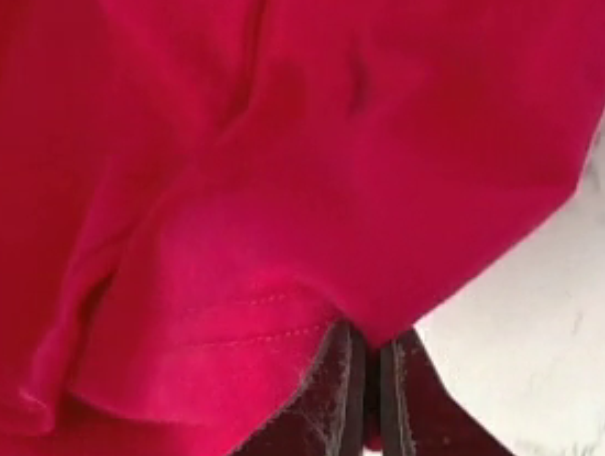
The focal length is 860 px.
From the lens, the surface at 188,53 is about 259 mm away.
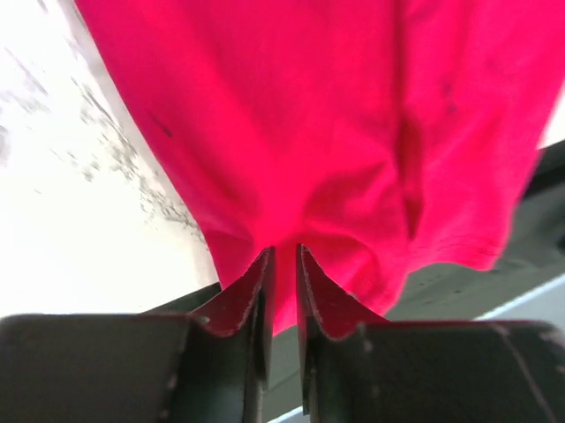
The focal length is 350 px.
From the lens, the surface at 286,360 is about 239 mm away.
